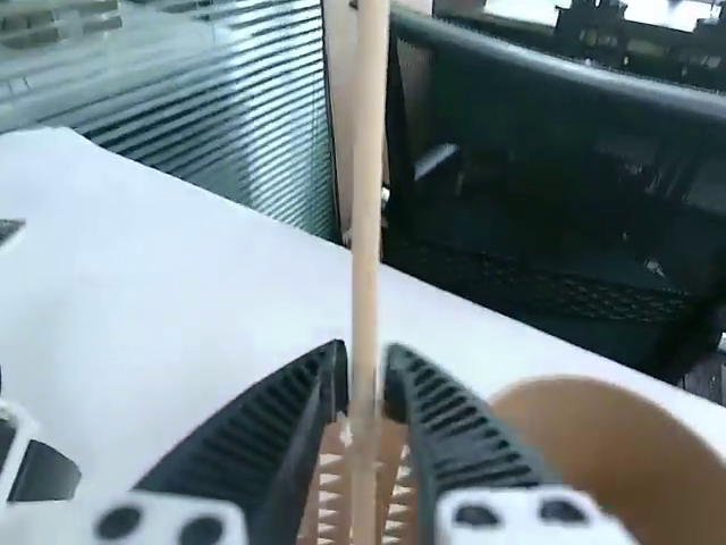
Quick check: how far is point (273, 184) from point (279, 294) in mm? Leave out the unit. 685
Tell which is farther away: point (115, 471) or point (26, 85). point (26, 85)
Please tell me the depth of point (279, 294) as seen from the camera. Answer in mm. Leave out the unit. 443
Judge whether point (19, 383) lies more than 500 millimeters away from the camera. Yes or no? no
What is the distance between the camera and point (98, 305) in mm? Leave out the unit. 421
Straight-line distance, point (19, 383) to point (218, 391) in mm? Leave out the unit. 140
